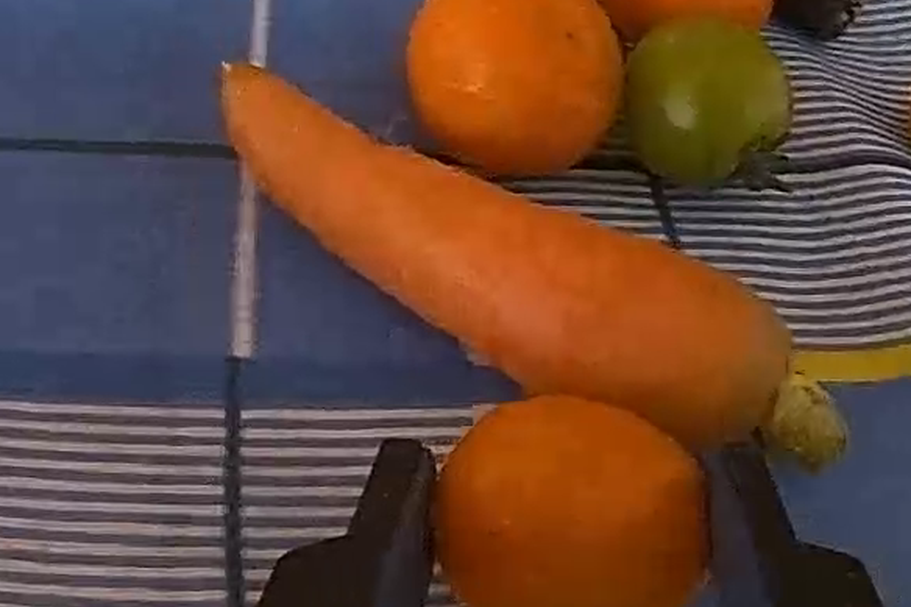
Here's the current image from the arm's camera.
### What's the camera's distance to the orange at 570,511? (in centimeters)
10.4 centimeters

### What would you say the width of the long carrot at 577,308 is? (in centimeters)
2.4 centimeters

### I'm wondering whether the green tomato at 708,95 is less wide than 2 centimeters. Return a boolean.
false

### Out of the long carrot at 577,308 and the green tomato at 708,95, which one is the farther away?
the green tomato

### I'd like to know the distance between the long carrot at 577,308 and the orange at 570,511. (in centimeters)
3.7 centimeters

